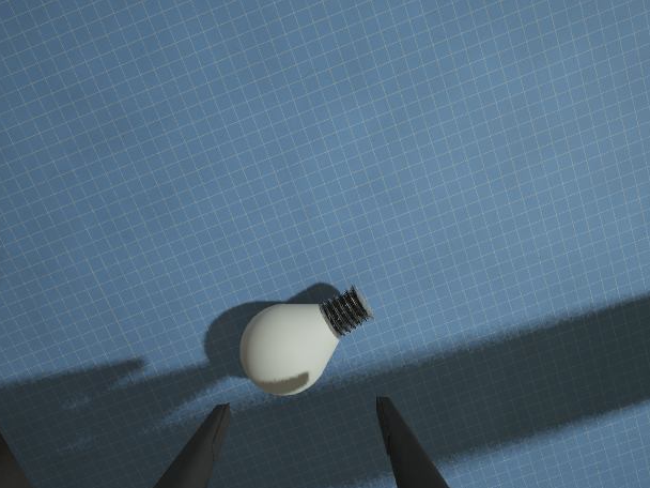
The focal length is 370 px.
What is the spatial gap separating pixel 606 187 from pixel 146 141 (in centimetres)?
30.7

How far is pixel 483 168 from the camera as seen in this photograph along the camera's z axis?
0.804ft

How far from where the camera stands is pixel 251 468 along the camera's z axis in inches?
10.74

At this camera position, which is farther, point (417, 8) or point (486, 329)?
point (486, 329)

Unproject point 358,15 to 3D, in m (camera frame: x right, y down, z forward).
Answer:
(0.021, -0.141, 0.230)

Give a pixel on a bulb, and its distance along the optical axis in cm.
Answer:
(298, 340), 20.7 cm

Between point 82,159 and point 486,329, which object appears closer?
point 82,159

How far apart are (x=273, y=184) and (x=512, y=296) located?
185 mm

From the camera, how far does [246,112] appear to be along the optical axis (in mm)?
237

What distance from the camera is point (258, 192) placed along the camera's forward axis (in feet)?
0.80

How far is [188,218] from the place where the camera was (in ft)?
0.81

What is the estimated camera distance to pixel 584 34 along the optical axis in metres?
0.23

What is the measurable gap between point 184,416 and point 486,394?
22.5 cm

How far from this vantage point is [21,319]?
0.25 m

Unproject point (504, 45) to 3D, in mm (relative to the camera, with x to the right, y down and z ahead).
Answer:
(113, -125, 234)

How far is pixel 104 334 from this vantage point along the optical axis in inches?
10.05

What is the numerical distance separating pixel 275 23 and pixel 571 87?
0.19 meters
